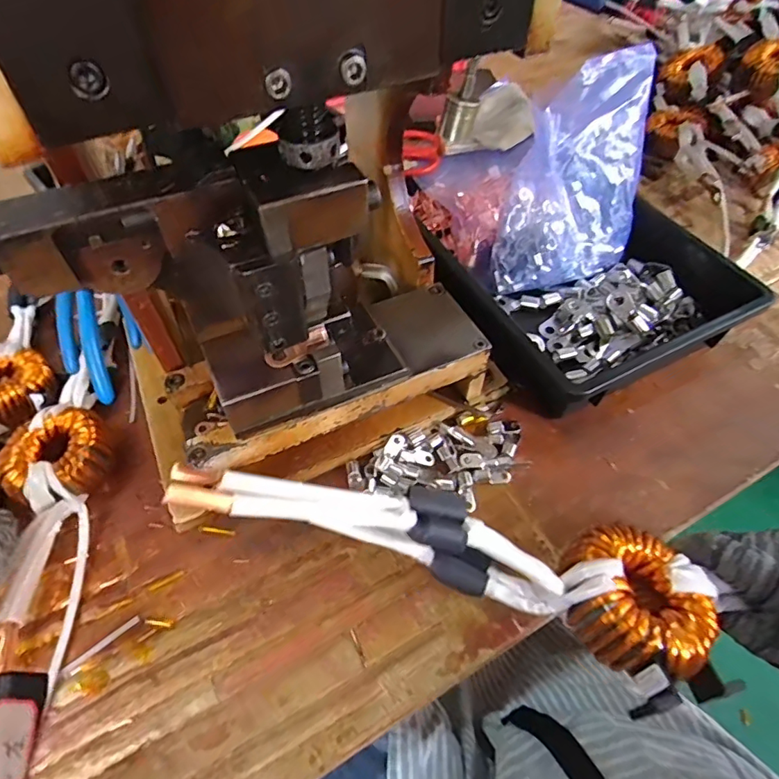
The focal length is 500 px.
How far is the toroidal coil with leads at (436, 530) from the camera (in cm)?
25.7
